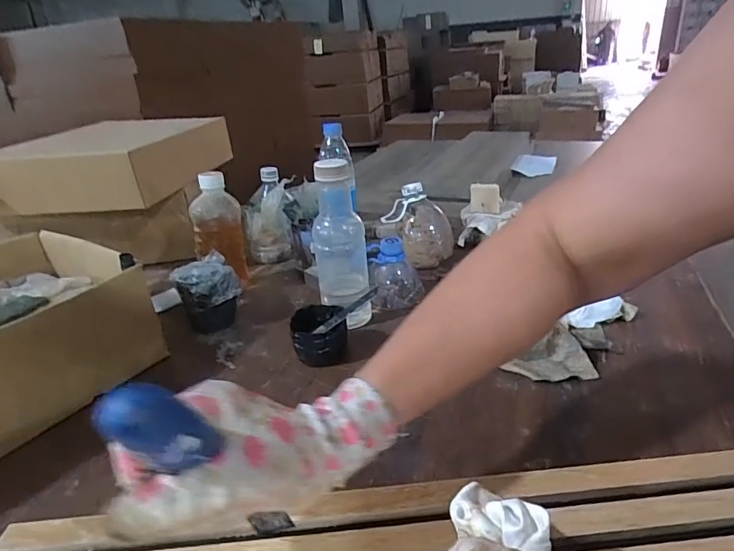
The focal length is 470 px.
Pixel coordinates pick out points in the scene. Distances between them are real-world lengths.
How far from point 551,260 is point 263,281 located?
0.52 metres

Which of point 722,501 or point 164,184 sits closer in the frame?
point 722,501

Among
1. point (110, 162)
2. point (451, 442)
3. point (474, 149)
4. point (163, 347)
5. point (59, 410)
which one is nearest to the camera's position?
point (451, 442)

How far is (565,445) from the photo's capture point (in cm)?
39.7

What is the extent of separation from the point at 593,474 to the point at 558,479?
1.00 inches

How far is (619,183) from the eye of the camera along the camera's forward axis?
0.27 metres

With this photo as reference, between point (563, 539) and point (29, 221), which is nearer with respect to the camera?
point (563, 539)

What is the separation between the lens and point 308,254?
0.73 m

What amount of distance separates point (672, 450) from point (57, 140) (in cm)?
101.0

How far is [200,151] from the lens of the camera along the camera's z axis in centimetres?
90.2

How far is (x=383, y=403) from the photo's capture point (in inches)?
10.81

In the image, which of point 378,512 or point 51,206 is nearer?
point 378,512

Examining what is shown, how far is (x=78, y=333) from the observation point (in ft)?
1.54

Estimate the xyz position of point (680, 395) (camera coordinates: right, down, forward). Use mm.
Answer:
(311, 119, 447)

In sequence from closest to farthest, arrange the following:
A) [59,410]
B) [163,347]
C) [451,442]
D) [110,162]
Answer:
[451,442] → [59,410] → [163,347] → [110,162]

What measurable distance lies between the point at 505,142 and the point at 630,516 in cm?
149.1

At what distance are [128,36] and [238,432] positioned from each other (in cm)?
185.2

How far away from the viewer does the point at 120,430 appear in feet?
0.60

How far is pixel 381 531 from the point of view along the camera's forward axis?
303mm

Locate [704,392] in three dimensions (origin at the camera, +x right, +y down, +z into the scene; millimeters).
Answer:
(337, 116, 448)

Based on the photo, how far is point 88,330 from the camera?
0.48m

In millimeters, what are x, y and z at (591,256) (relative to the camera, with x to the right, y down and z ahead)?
(149, -13, 302)

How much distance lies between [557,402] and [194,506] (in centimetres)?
36.1
